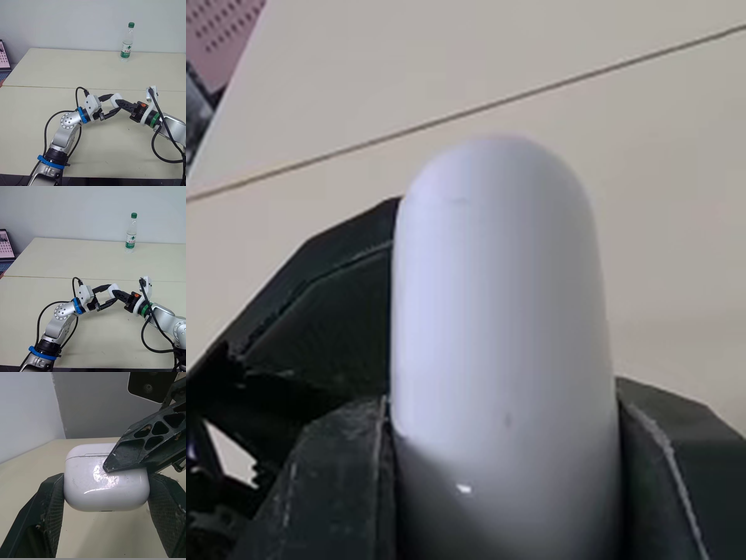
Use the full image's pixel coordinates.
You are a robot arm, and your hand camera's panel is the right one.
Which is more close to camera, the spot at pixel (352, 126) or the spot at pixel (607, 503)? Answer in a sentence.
The spot at pixel (607, 503) is closer to the camera.
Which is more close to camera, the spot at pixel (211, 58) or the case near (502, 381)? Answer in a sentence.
The case near (502, 381) is closer to the camera.
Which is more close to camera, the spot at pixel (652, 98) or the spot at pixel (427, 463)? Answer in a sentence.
The spot at pixel (427, 463) is closer to the camera.
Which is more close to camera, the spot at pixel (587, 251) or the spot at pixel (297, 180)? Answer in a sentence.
The spot at pixel (587, 251) is closer to the camera.
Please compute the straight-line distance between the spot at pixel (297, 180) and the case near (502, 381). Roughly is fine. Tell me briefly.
approx 0.48 meters
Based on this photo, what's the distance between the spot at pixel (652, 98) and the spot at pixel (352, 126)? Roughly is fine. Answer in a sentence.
They're about 0.22 meters apart.
